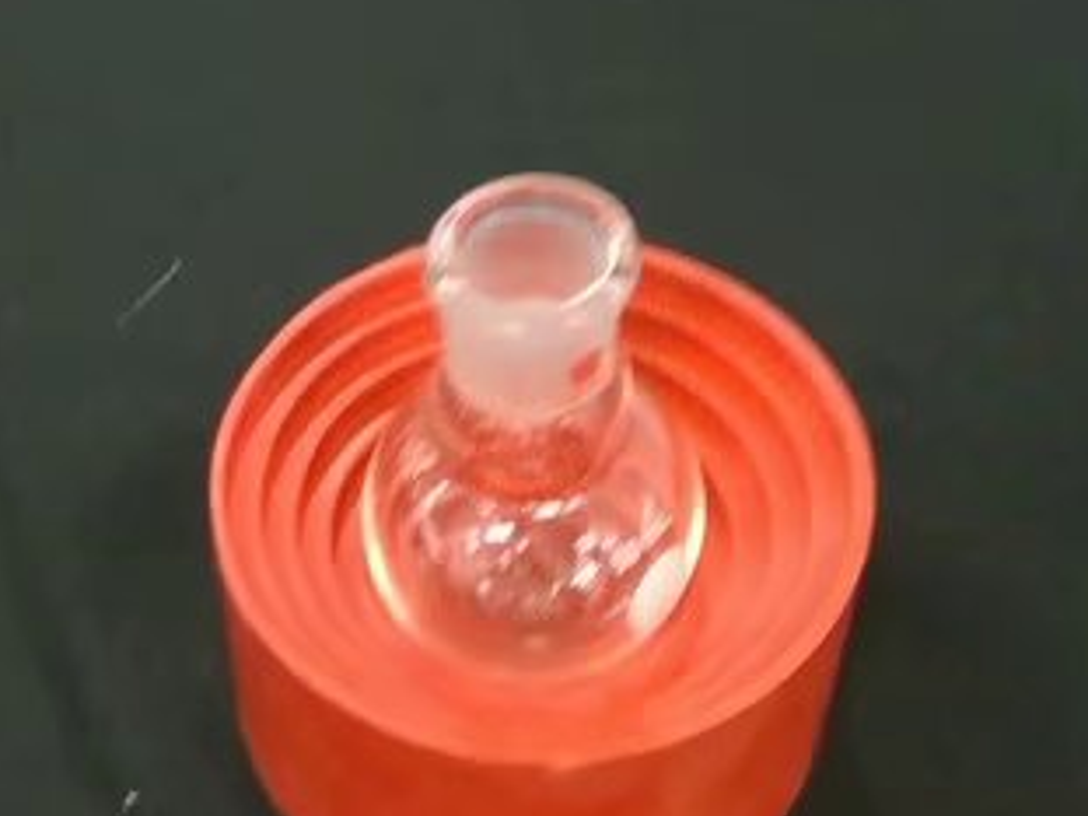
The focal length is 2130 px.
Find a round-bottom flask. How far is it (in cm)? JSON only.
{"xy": [537, 495], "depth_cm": 28.8}
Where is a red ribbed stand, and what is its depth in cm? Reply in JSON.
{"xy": [481, 800], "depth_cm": 28.6}
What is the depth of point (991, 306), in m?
0.381
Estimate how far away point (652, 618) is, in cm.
29.8
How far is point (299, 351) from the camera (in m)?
0.324
